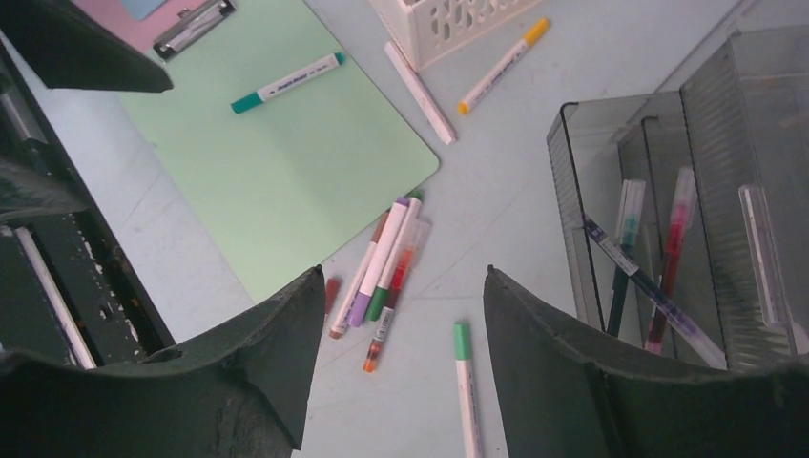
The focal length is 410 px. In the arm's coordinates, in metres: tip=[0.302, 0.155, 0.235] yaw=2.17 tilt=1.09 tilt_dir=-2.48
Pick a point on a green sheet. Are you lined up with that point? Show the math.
Green sheet: pixel (290, 171)
Going straight down, the gripper lands at: (431, 297)
Offset right in the image ≈ -0.138 m
Offset up in the image ≈ 0.122 m
Image right, in the arm's axes = (cos(yaw), sin(yaw)) = (cos(2.17), sin(2.17)) = (-0.564, 0.826)
Image up, in the arm's axes = (-sin(yaw), cos(yaw)) = (-0.826, -0.564)
Move = offset right × image right + offset up × image up = -0.138 × (-0.564, 0.826) + 0.122 × (-0.826, -0.564) = (-0.023, -0.183) m
New position = tip + move = (0.302, 0.155) + (-0.023, -0.183) = (0.279, -0.028) m
Distance to move = √((-0.023)² + (-0.183)²) = 0.184 m
Lined up (within 0.02 m)? 0.184 ≥ 0.02, so no
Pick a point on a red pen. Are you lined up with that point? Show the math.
Red pen: pixel (681, 219)
Going straight down, the gripper lands at: (431, 297)
Offset right in the image ≈ 0.182 m
Offset up in the image ≈ 0.051 m
Image right, in the arm's axes = (cos(yaw), sin(yaw)) = (cos(2.17), sin(2.17)) = (-0.564, 0.826)
Image up, in the arm's axes = (-sin(yaw), cos(yaw)) = (-0.826, -0.564)
Move = offset right × image right + offset up × image up = 0.182 × (-0.564, 0.826) + 0.051 × (-0.826, -0.564) = (-0.145, 0.122) m
New position = tip + move = (0.302, 0.155) + (-0.145, 0.122) = (0.157, 0.277) m
Distance to move = √((-0.145)² + 0.122²) = 0.189 m
Lined up (within 0.02 m)? 0.189 ≥ 0.02, so no
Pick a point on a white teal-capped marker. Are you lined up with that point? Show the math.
White teal-capped marker: pixel (329, 62)
Going straight down, the gripper lands at: (431, 297)
Offset right in the image ≈ -0.099 m
Offset up in the image ≈ 0.231 m
Image right, in the arm's axes = (cos(yaw), sin(yaw)) = (cos(2.17), sin(2.17)) = (-0.564, 0.826)
Image up, in the arm's axes = (-sin(yaw), cos(yaw)) = (-0.826, -0.564)
Move = offset right × image right + offset up × image up = -0.099 × (-0.564, 0.826) + 0.231 × (-0.826, -0.564) = (-0.135, -0.212) m
New position = tip + move = (0.302, 0.155) + (-0.135, -0.212) = (0.167, -0.057) m
Distance to move = √((-0.135)² + (-0.212)²) = 0.251 m
Lined up (within 0.02 m)? 0.251 ≥ 0.02, so no
